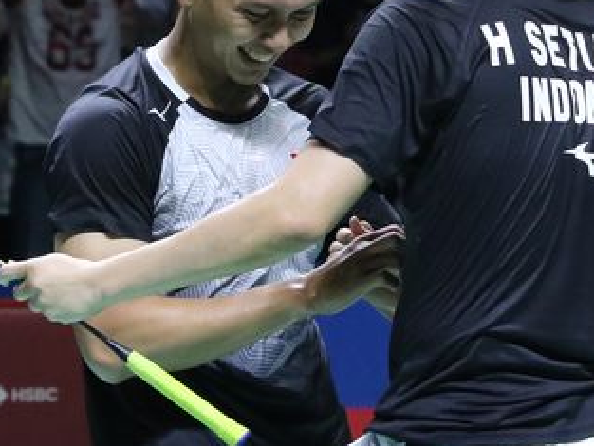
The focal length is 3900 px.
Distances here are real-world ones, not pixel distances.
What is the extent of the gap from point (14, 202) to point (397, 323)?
10757mm

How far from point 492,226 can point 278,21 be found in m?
0.93

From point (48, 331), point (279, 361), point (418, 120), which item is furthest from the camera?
point (48, 331)

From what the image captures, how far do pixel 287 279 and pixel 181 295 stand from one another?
0.17 metres

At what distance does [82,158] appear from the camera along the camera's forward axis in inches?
239

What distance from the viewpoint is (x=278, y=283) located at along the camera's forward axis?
6.01 metres

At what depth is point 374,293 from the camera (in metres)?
6.13

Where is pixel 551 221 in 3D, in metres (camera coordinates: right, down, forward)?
(0.35, 0.00, 5.35)

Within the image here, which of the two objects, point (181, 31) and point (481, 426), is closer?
point (481, 426)

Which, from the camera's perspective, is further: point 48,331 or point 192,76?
point 48,331

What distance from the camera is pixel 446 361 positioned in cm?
537

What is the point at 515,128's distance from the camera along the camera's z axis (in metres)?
5.33

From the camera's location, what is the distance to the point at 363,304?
37.2 feet

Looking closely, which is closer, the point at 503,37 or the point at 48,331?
the point at 503,37

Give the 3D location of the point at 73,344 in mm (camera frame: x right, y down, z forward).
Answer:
(-656, 356, 11439)

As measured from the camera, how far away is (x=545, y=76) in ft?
17.6

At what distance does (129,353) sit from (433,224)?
0.71 m

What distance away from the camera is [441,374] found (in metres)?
5.38

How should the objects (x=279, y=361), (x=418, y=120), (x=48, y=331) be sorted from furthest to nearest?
(x=48, y=331) → (x=279, y=361) → (x=418, y=120)

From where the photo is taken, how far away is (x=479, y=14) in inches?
212

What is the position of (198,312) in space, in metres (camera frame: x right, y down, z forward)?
(-0.15, 0.14, 5.97)

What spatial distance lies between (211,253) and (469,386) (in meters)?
0.40

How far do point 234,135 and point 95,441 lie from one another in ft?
1.79
